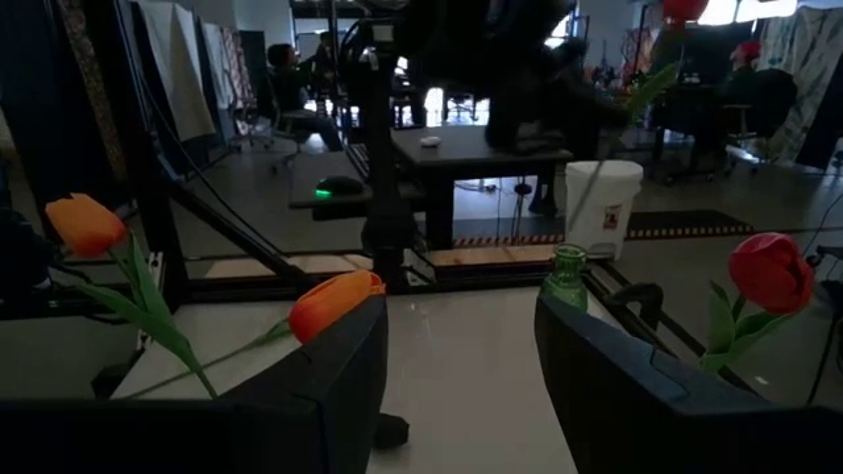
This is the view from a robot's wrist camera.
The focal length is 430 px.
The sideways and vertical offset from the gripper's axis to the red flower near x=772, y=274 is 6.2 in right and 1.3 in down.
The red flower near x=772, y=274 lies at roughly 8.1 in from the camera.
